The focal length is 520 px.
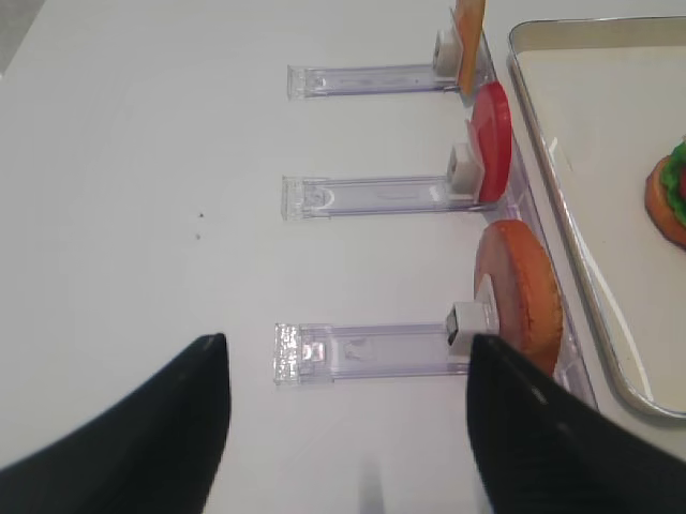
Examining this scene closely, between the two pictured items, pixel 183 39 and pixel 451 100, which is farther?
pixel 183 39

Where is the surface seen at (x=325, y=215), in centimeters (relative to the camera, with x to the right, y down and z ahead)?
(-1.4, -1.3, 39.4)

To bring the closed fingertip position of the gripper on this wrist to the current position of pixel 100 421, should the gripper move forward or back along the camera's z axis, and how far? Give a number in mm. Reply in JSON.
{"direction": "back", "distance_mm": 40}

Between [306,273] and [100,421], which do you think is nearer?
[100,421]

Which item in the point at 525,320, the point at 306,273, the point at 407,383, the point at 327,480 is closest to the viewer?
the point at 525,320

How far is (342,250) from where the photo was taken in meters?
0.38

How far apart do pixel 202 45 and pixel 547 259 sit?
0.41m

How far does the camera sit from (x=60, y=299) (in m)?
0.36

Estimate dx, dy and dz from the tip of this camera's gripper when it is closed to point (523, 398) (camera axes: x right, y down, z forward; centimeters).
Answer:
(2.9, 0.0, -3.4)

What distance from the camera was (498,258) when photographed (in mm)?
276

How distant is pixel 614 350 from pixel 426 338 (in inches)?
4.30

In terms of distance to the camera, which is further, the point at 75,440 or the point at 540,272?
the point at 540,272

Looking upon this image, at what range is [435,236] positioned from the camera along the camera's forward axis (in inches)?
14.99

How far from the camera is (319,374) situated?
1.052 feet

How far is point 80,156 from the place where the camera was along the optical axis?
437 millimetres

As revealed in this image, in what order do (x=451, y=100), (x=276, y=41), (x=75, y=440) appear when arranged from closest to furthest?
(x=75, y=440) → (x=451, y=100) → (x=276, y=41)

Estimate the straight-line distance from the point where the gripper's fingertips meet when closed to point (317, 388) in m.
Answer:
0.21

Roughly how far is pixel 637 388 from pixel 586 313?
5.1 centimetres

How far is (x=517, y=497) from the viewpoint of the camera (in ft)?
0.30

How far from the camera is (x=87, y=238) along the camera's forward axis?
0.39 meters

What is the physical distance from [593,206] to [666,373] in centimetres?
12.8

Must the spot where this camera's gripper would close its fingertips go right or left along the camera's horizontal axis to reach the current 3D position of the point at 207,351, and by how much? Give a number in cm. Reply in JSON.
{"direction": "left", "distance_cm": 2.8}

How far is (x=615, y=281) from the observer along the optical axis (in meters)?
0.36

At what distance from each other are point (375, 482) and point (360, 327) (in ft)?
0.30

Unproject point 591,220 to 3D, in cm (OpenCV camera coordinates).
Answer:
(18.0, -0.9, 38.6)

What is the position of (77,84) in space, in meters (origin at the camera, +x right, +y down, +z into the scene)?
(-0.248, -0.139, 0.494)

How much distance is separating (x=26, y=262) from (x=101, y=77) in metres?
0.21
